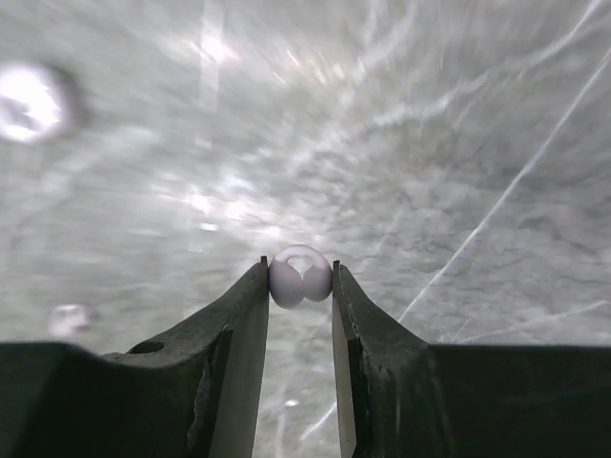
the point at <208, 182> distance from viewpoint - 26.5 centimetres
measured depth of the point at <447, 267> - 24.4 centimetres
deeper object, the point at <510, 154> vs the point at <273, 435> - The point at <273, 435>
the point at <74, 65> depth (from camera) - 26.4 centimetres
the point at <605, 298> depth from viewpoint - 22.8 centimetres
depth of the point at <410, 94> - 22.2 centimetres
